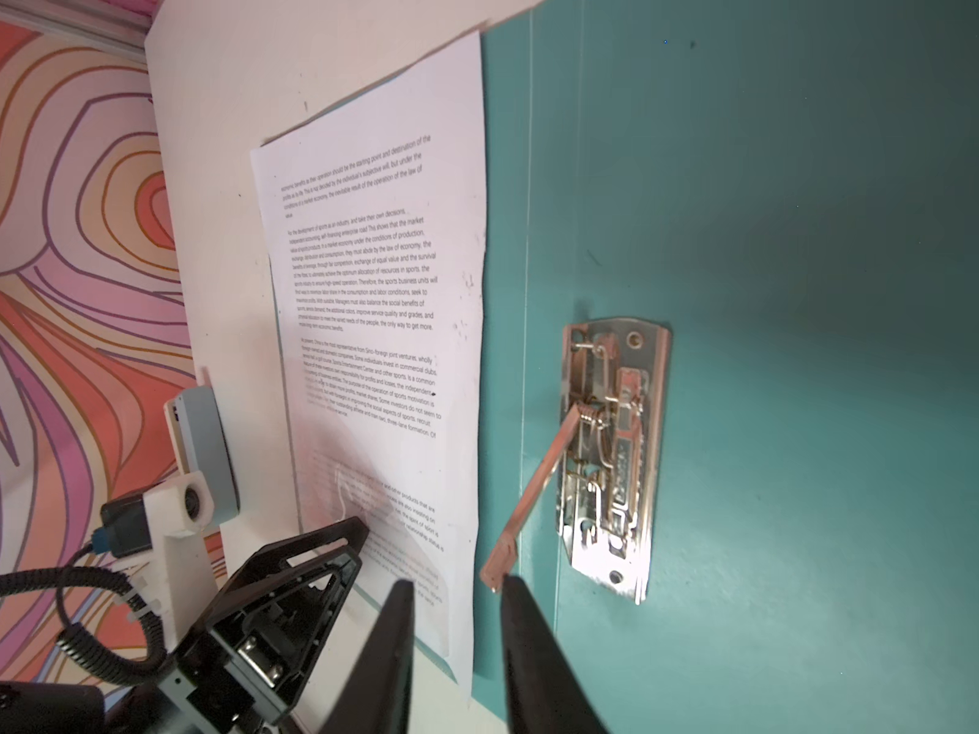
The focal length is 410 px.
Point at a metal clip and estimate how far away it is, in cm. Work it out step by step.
Pixel: (603, 449)
Edges: (566, 553), (587, 322)
Span in the image = √((587 − 566)² + (553 − 322)²) = 232 px
True span ≈ 9.2 cm
Depth = focal length × true span / span in the image = 410 × 9.2 / 232 = 16.3 cm
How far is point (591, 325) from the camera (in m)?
0.15
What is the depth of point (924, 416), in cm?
9.9
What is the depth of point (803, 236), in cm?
10.9
